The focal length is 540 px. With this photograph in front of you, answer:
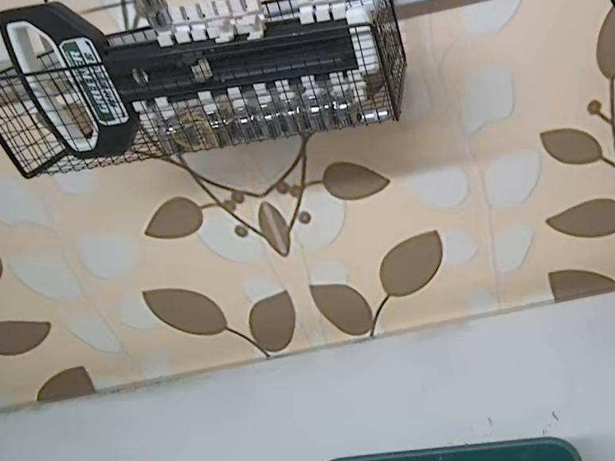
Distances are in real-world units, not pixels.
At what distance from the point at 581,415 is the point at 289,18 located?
45.4 cm

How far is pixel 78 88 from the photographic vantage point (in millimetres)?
578

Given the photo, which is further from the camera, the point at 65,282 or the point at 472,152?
the point at 65,282

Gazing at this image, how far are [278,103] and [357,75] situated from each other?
7.9 centimetres

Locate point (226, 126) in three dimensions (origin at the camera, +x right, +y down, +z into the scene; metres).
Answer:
(-0.066, -0.091, 0.556)

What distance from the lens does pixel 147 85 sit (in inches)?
22.07

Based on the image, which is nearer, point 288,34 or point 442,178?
point 288,34

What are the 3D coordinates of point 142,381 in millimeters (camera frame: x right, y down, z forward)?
(-230, 216, 934)

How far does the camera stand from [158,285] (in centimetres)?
86.0

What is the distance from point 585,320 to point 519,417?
0.569 ft

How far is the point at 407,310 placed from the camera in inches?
30.46

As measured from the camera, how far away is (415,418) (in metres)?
0.601

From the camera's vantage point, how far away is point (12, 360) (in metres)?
0.981

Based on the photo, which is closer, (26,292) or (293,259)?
(293,259)

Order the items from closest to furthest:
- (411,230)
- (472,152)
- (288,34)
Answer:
(288,34)
(472,152)
(411,230)

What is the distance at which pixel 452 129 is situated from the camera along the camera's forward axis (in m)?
0.652

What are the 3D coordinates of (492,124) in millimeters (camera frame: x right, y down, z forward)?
(227, -125, 635)

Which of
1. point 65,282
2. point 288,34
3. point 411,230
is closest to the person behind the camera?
point 288,34

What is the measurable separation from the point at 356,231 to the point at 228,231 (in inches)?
6.76

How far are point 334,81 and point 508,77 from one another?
239 mm

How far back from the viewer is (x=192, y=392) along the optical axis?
2.717ft

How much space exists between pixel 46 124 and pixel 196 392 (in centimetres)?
38.4

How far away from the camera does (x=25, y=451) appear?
857 millimetres
